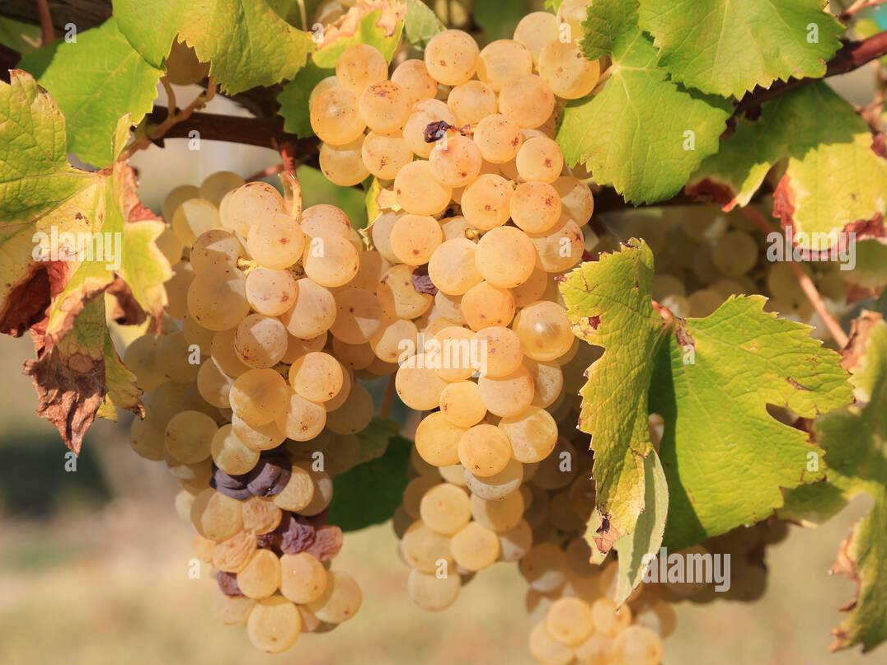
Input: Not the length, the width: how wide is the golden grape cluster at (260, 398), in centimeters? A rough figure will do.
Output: 7 centimeters
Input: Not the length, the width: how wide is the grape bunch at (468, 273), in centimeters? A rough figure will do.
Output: 6 centimeters
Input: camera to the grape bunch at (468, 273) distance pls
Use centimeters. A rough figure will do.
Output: 41 centimeters
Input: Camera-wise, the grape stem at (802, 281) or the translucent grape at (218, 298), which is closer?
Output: The translucent grape
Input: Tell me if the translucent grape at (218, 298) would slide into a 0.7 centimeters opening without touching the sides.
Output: No
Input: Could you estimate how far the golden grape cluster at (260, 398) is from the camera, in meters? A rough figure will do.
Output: 0.42 meters
